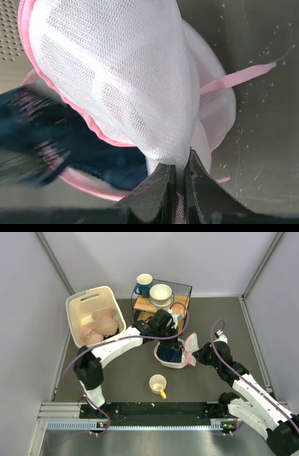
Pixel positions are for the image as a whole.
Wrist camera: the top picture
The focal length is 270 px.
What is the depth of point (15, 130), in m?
0.158
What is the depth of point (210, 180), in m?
0.100
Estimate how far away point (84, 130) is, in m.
0.197
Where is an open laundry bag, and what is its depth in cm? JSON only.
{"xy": [107, 40], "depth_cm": 10.2}
